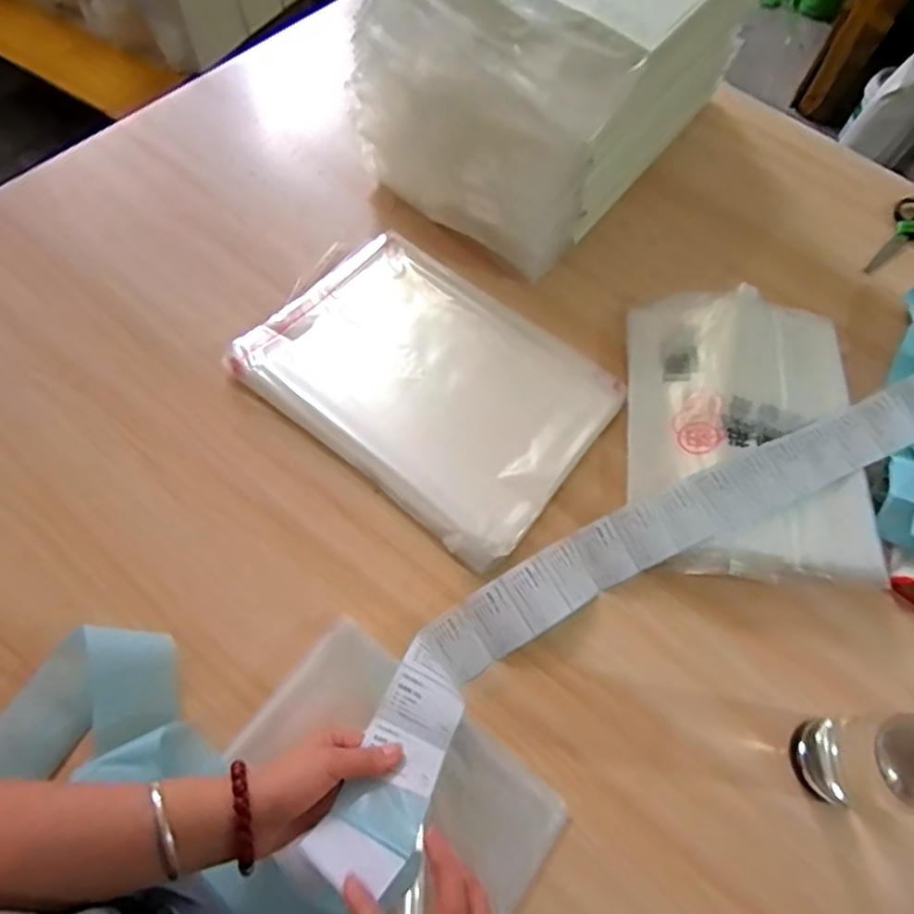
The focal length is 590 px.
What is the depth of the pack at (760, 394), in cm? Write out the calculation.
Opposite edges: (749, 285), (749, 578)
True span ≈ 30.5 cm
Apparent span = 578 - 285 = 293 px
Depth = focal length × true span / apparent span = 590 × 30.5 / 293 = 61.4 cm
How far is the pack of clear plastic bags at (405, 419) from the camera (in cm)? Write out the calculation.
Opposite edges: (291, 300), (554, 496)
True span ≈ 35.1 cm
Apparent span = √((554 - 291)² + (496 - 300)²) = 328 px
Depth = focal length × true span / apparent span = 590 × 35.1 / 328 = 63.1 cm
